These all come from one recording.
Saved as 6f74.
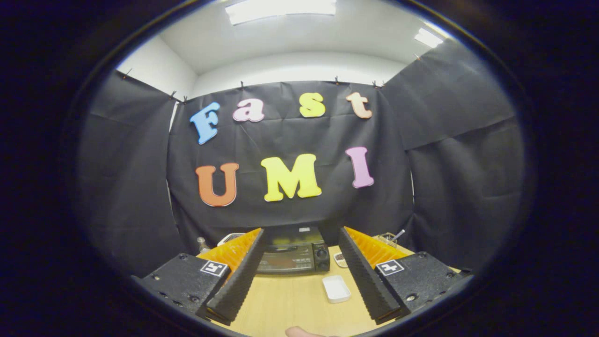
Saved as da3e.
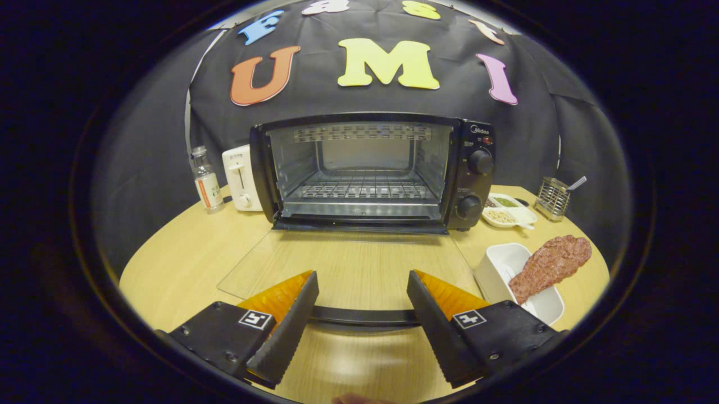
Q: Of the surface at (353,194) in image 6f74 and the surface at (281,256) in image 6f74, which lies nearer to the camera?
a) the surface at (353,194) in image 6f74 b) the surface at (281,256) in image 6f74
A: b
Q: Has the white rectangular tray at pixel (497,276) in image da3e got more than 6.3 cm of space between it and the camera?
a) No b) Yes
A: b
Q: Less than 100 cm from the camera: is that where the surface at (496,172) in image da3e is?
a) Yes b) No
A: a
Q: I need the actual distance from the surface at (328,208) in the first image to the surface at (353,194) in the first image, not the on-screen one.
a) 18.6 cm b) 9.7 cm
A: a
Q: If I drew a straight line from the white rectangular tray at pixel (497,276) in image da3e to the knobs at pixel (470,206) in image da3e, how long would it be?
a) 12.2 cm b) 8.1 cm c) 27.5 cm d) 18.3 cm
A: a
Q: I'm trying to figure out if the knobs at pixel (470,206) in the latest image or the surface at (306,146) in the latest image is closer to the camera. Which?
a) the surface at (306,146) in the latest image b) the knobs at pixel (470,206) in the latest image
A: b
